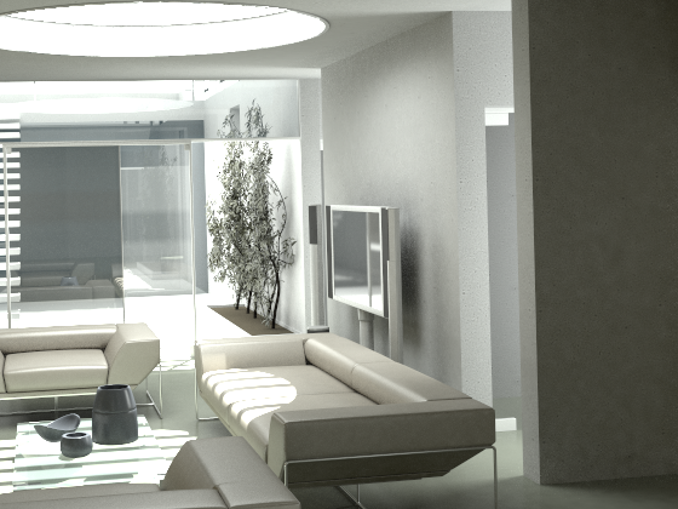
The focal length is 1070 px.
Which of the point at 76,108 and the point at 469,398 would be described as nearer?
the point at 469,398

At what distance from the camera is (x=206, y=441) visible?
14.7ft

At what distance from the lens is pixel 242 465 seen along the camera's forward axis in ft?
13.4

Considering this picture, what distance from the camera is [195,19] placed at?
8.29m

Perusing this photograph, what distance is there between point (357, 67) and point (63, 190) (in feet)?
10.4

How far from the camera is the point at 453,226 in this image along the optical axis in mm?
6921

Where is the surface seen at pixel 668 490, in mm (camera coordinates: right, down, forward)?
(1697, 1214, 5841)

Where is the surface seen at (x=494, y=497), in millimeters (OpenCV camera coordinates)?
(716, 1127, 5166)

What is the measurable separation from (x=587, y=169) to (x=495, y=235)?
1278 mm

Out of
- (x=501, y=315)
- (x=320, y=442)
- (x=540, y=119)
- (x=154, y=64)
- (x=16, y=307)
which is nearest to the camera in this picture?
(x=320, y=442)

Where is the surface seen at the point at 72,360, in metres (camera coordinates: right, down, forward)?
(-1.91, 0.76, 7.59)

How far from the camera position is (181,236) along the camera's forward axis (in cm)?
1031

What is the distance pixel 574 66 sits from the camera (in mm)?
5868

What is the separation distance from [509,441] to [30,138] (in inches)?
214

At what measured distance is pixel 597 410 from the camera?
6.01 metres

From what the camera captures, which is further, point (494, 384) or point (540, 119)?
point (494, 384)

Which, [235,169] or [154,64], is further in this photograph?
[235,169]

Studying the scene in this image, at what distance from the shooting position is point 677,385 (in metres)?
6.13

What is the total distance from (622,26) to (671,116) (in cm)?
57

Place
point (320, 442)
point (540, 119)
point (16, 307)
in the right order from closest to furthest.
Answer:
point (320, 442), point (540, 119), point (16, 307)

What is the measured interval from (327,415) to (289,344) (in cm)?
248

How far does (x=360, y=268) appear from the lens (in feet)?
26.6

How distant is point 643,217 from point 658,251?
204 millimetres
